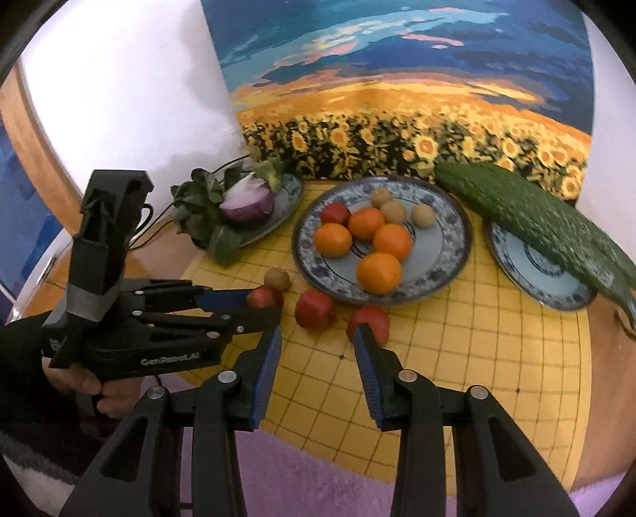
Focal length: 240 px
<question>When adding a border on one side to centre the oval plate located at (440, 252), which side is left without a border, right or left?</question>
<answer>left</answer>
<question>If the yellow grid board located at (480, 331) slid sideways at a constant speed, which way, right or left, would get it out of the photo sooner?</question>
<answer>right</answer>
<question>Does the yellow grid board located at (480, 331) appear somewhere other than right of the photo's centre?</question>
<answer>no</answer>
